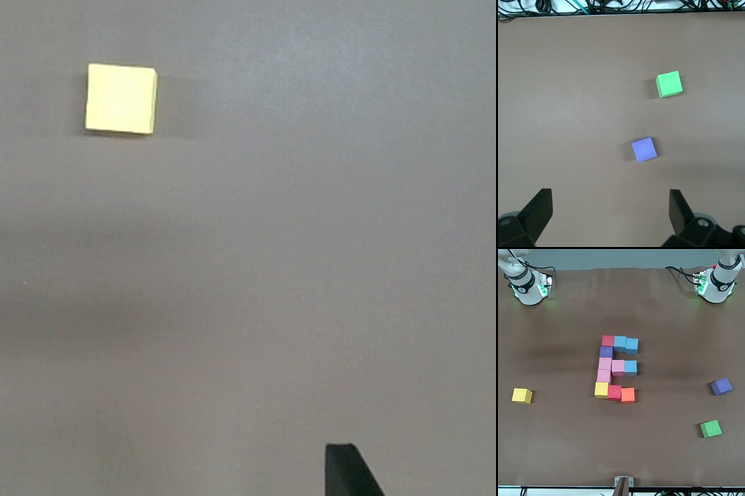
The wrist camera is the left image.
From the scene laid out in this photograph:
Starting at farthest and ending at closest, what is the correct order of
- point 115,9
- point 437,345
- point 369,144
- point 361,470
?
point 437,345 → point 369,144 → point 115,9 → point 361,470

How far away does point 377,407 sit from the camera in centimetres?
69.9

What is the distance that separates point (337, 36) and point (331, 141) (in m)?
0.106

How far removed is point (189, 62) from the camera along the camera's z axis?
1.987 feet

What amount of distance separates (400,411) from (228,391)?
0.199m

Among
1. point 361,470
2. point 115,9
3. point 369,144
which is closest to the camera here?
point 361,470

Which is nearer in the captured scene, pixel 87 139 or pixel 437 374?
pixel 87 139

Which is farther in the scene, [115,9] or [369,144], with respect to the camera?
[369,144]

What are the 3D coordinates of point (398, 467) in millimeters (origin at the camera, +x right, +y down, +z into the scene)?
(172, 255, 716)

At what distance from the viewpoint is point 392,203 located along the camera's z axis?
0.653 metres

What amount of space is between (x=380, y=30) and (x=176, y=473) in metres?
0.537

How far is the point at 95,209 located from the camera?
0.627 meters

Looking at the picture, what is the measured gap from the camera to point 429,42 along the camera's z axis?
2.041ft

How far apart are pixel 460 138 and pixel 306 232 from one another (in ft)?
0.614

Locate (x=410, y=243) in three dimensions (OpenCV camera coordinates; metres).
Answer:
(0.173, -0.005, 0.664)

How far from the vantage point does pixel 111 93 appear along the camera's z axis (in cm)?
54.8

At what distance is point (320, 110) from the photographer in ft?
2.057

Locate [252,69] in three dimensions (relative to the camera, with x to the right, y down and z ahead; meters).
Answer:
(0.004, -0.184, 0.613)

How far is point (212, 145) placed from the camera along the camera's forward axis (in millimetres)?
625

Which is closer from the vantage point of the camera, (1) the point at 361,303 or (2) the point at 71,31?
(2) the point at 71,31

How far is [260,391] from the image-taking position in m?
0.684

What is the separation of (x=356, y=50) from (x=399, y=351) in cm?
33.0

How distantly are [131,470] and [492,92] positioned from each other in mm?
574
